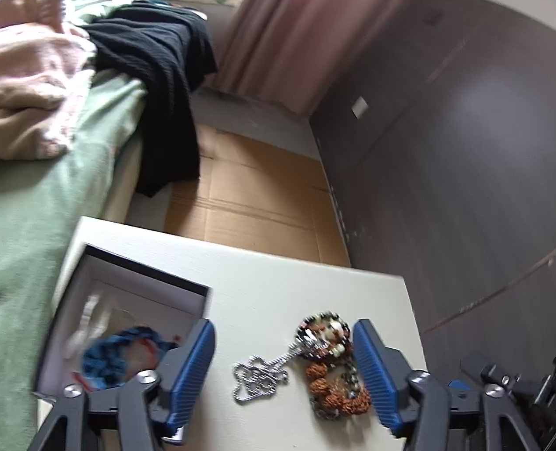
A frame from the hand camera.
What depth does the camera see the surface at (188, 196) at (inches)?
34.7

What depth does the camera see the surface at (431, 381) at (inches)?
2.6

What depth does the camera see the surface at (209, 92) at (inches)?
54.2

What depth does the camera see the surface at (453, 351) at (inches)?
21.3

